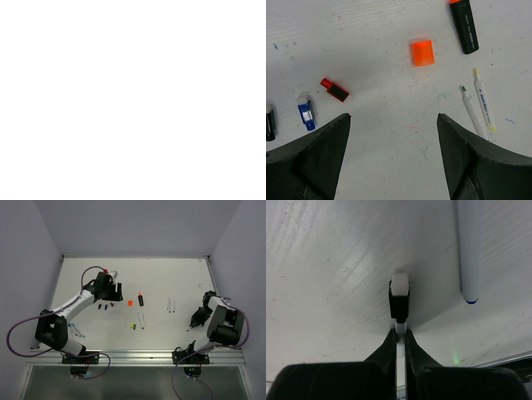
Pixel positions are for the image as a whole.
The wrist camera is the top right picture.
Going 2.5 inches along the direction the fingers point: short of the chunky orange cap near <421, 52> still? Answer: yes
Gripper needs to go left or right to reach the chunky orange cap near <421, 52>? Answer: right
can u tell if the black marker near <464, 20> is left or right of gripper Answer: right
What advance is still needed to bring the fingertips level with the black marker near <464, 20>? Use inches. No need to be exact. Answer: around 6 inches
